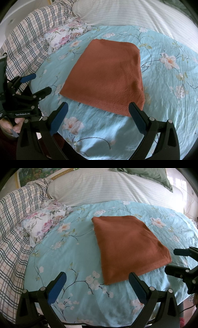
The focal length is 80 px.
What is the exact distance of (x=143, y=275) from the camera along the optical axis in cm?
17.6

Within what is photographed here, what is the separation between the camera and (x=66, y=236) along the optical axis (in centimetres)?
34.8

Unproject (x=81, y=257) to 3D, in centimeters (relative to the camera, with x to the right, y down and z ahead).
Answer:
(-5.3, 2.5, 25.2)

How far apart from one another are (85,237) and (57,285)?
256 millimetres

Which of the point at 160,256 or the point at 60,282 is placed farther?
the point at 160,256

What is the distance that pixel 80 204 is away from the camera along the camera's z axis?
1.759ft

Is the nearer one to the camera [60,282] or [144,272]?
[60,282]

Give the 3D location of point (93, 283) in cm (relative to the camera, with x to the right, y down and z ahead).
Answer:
(-1.1, 8.6, 18.7)

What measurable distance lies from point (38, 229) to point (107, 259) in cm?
45.3

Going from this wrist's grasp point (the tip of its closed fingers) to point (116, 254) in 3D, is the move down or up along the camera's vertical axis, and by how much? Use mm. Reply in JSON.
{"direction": "up", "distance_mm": 25}

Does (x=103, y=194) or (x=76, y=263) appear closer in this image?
(x=76, y=263)

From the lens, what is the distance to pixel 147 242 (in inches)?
8.14

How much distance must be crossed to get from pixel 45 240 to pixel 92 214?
32.1cm

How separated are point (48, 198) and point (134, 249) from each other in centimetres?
76.1

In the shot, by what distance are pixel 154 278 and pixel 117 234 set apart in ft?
0.601

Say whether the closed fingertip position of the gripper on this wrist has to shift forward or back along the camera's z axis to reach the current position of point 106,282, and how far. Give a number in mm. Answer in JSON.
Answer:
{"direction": "forward", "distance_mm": 42}

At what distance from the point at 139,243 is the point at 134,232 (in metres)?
0.056

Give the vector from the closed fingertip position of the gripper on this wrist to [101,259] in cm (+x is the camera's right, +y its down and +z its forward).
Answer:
(1.2, -1.1, 7.4)

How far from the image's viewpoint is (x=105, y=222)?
0.315 meters

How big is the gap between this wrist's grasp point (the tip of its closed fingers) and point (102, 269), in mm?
65

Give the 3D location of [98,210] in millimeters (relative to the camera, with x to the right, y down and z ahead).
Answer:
(5, -256, 447)

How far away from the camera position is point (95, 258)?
240 millimetres

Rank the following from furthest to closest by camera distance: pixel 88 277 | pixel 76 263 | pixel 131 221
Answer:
pixel 131 221 > pixel 76 263 > pixel 88 277

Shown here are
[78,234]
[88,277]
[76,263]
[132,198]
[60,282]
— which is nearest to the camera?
[60,282]

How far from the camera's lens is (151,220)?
0.344 metres

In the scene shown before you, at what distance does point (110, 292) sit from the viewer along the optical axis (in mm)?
163

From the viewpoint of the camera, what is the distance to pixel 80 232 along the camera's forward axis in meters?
0.350
